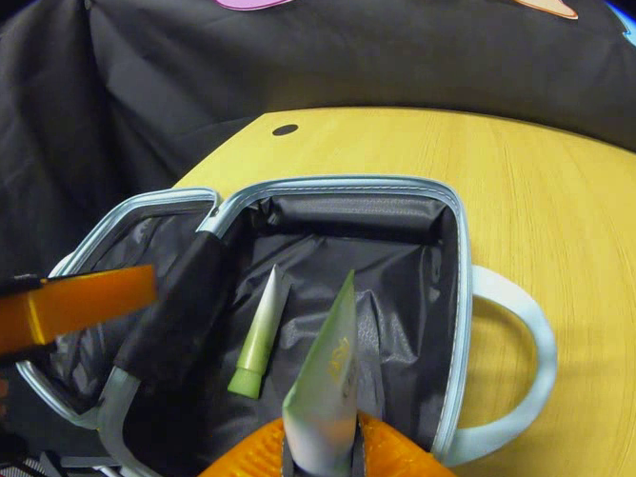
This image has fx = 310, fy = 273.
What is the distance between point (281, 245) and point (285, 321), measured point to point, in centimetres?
11.1 centimetres
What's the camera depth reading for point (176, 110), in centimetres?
70.0 centimetres
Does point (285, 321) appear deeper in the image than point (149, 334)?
Yes
